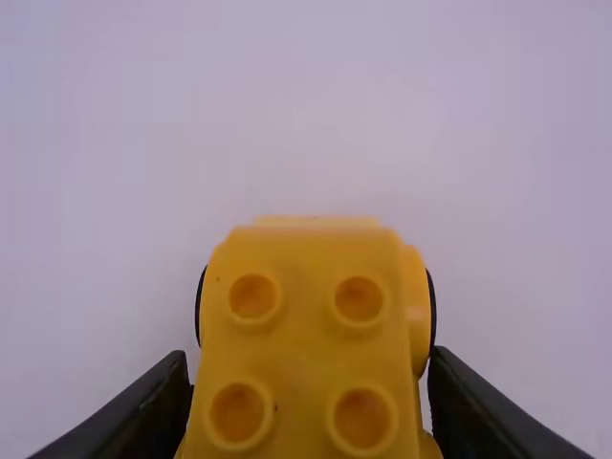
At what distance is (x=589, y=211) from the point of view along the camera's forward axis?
185 mm

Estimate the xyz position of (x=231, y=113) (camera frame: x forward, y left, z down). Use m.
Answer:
(0.158, 0.032, -0.051)

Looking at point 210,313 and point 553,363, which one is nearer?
point 210,313

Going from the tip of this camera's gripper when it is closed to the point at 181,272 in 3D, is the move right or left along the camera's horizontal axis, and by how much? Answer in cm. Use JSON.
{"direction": "left", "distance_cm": 4.9}

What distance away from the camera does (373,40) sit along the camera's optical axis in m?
0.177

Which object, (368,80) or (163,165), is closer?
(163,165)

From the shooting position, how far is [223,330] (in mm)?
70

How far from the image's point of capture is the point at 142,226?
145mm

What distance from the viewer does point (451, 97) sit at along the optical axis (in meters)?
0.180

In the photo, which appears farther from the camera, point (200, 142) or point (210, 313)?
point (200, 142)

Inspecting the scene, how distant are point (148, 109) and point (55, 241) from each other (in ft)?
0.205

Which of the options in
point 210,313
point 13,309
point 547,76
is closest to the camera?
point 210,313

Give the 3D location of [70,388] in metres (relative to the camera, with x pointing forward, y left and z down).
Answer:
(0.132, 0.084, 0.055)

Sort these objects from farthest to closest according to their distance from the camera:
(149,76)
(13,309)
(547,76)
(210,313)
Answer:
(547,76) → (149,76) → (13,309) → (210,313)

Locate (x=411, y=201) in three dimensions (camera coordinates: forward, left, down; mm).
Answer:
(167, -47, -15)

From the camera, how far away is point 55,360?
0.132m

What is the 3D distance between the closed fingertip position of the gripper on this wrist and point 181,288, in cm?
7.1

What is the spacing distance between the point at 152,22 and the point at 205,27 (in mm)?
22

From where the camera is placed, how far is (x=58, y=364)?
0.434 feet

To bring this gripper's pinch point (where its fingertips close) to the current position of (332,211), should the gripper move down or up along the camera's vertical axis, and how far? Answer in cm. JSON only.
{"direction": "up", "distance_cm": 4.4}

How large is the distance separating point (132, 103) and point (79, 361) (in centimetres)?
10.1

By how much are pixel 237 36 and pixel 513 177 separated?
0.144 m

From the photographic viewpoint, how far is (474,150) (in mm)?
178

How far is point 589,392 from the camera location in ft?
0.554

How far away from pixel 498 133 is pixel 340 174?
0.084 meters

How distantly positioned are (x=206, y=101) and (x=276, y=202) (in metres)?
0.052

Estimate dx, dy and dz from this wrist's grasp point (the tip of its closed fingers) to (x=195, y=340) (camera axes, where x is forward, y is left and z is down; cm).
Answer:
(4.7, 4.3, 0.6)
